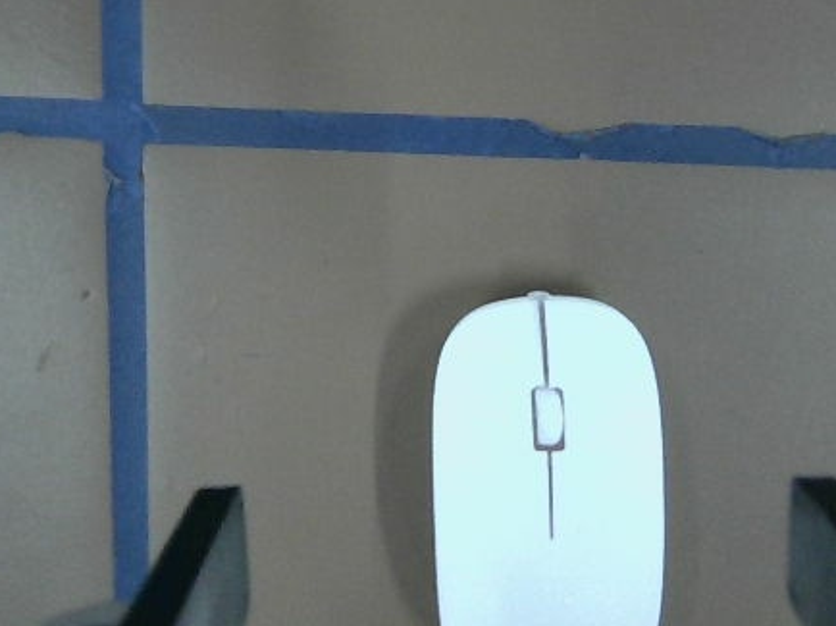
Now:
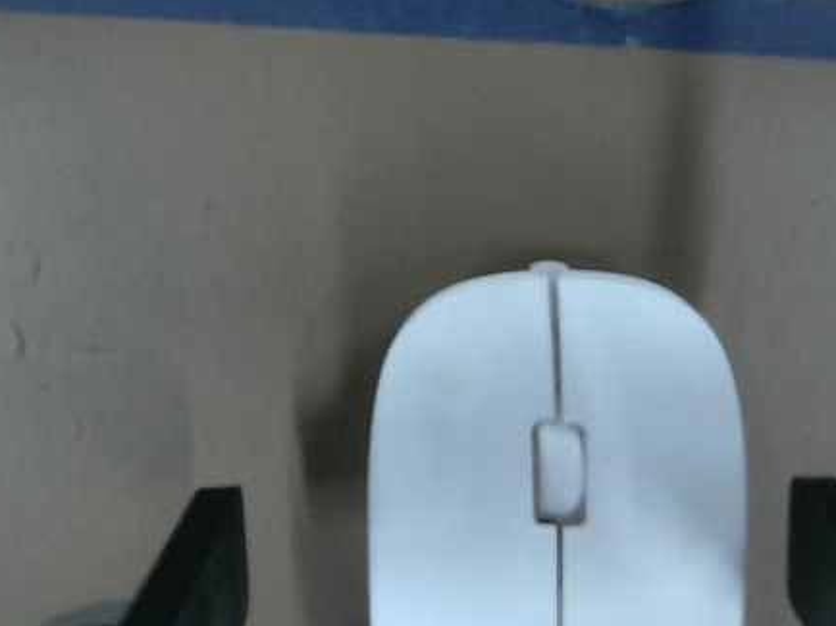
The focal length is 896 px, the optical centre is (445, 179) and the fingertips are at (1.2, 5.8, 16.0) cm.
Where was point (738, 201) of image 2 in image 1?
[652, 252]
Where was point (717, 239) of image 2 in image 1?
[641, 276]
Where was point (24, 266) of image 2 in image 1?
[209, 303]
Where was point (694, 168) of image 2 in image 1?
[624, 232]
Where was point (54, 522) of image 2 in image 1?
[220, 472]
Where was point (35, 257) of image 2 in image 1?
[217, 297]
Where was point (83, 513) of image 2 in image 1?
[239, 465]
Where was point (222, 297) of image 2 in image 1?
[333, 319]
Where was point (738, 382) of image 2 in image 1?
[655, 365]
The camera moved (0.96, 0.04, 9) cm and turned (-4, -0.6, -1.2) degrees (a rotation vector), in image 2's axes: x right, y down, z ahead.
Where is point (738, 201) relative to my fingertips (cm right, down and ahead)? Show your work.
Match in image 1: (652, 252)
Lens distortion: small
Without the rotation = (652, 252) rotated by (4, 0.6, 1.2) degrees = (660, 194)
Shift in x = 660 - 738 = -78 px
Pixels from centre = 660 - 445 = 215 px
Depth = (focal length · move right - pixels from centre · move ahead) / shift = (896 · 0.96 - 215 · 9) / (-78) = (860.16 - 1935) / (-78) = -1074.84 / (-78) = 13.8 cm
Right of the camera = (x - centre x) · depth / focal length = (738 - 445) · 13.8 / 896 = 4.5 cm
Down from the camera = (y - centre y) · depth / focal length = (201 - 179) · 13.8 / 896 = 0.3 cm
Offset = (right, down, depth) - fingertips = (4.5, 0.3, 13.8) - (1.2, 5.8, 16.0) = (3.3, -5.5, -2.2) cm
Between the fingers? no
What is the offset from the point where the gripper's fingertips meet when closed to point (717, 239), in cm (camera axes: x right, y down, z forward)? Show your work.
Match in image 1: (641, 276)
Lens distortion: small
Without the rotation = (641, 276) rotated by (4, 0.6, 1.2) degrees = (648, 217)
Shift in x = 648 - 717 = -69 px
Pixels from centre = 648 - 445 = 203 px
Depth = (focal length · move right - pixels from centre · move ahead) / shift = (896 · 0.96 - 203 · 9) / (-69) = (860.16 - 1827) / (-69) = -966.84 / (-69) = 14.0 cm
Right of the camera = (x - centre x) · depth / focal length = (717 - 445) · 14.0 / 896 = 4.2 cm
Down from the camera = (y - centre y) · depth / focal length = (239 - 179) · 14.0 / 896 = 0.9 cm
Offset = (right, down, depth) - fingertips = (4.2, 0.9, 14.0) - (1.2, 5.8, 16.0) = (3.0, -4.9, -2.0) cm
Between the fingers? no
